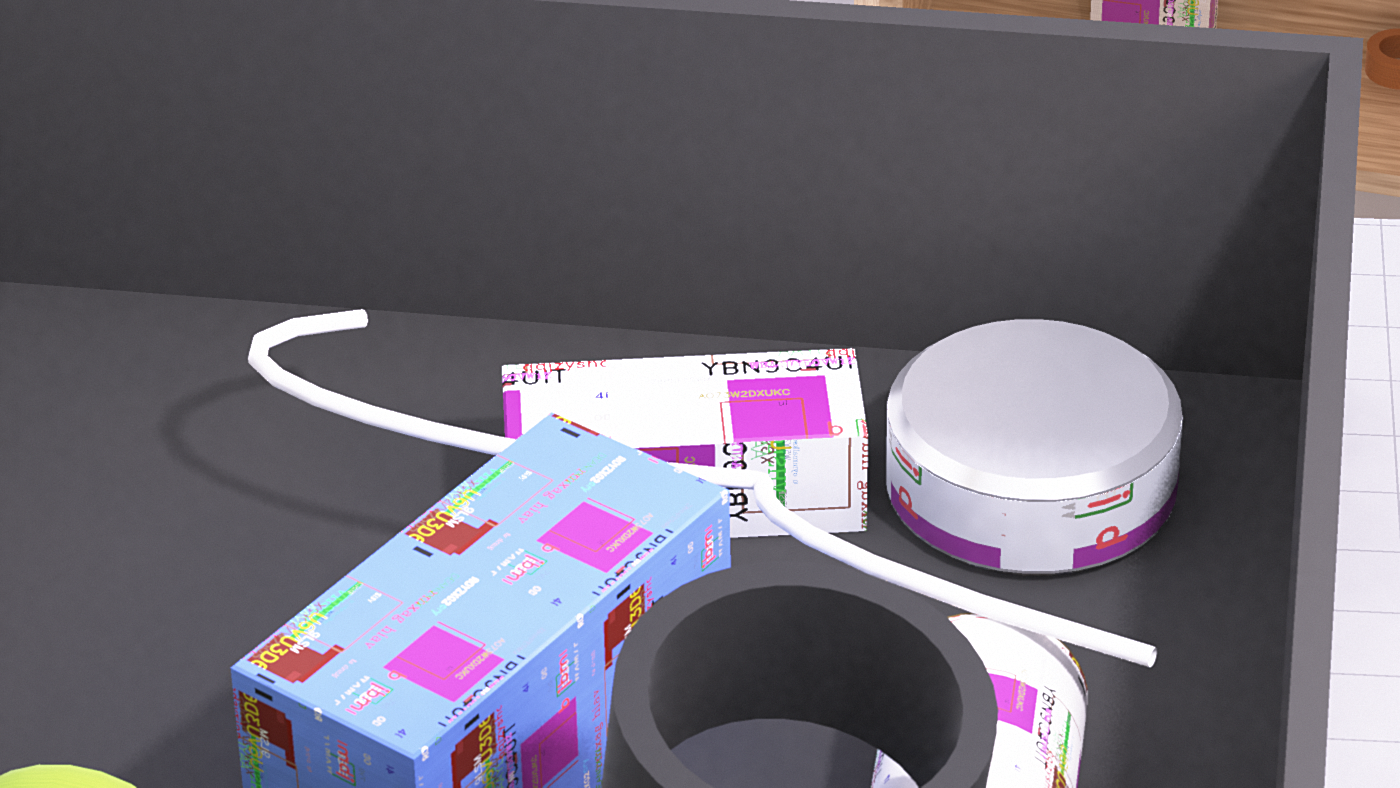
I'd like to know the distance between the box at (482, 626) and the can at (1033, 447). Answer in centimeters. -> 19
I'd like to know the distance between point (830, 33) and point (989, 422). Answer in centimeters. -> 12
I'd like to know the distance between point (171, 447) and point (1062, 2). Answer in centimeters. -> 186
